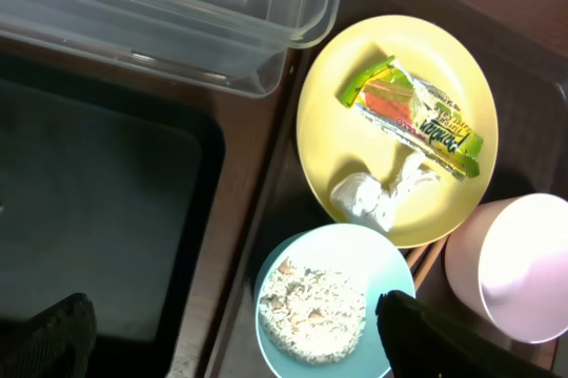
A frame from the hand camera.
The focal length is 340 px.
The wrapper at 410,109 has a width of 0.053m.
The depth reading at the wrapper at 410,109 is 0.286m.
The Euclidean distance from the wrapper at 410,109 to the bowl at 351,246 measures 0.130m.
